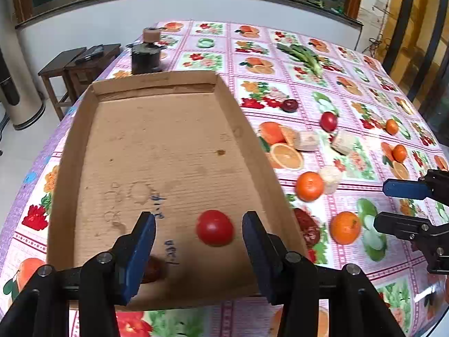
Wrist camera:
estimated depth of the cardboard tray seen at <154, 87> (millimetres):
320
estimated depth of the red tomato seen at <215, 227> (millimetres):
164
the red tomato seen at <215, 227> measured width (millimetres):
33
